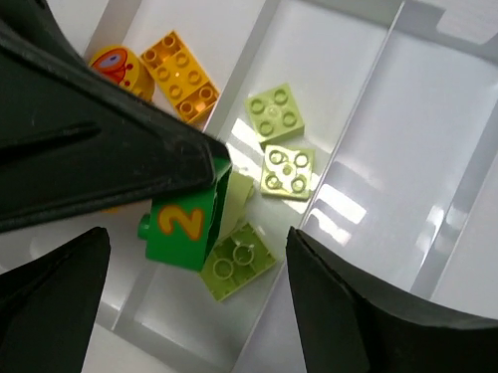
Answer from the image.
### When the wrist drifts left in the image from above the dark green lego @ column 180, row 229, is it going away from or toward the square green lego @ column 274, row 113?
away from

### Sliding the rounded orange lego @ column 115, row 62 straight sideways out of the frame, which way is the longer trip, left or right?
right

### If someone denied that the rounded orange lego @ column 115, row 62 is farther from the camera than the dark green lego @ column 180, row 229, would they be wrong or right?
wrong

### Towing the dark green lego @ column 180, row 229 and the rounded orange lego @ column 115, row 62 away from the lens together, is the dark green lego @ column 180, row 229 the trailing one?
yes

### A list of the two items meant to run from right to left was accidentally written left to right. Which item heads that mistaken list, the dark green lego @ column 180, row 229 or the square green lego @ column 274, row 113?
the dark green lego

